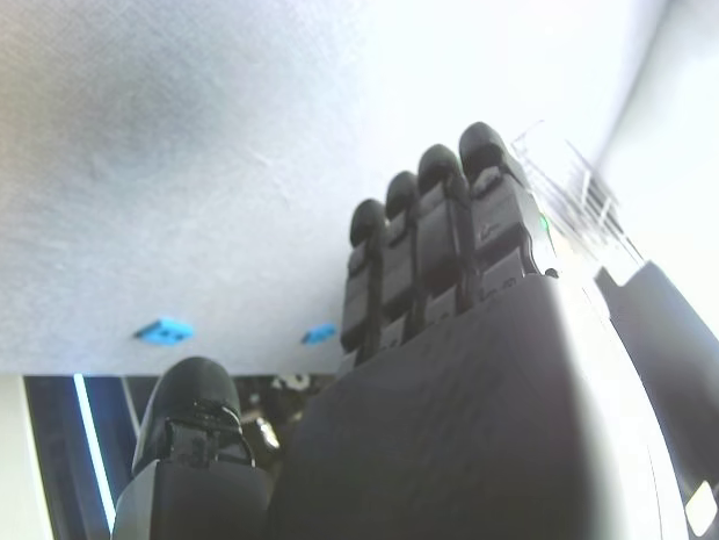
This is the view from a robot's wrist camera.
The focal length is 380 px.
| depth to the point at column 692, row 425 | 558 millimeters. |
| the point at column 198, row 245 to the point at column 251, row 136 dist | 101 millimeters. |
| depth to the point at column 218, row 257 | 311 millimeters. |
| nearest pick (the point at column 35, row 187, the point at column 175, row 325) | The point at column 35, row 187. |
| farthest of the point at column 287, row 209 and the point at column 251, row 136 | The point at column 287, row 209. |
| viewer distance to the point at column 198, row 245 | 289 millimeters. |
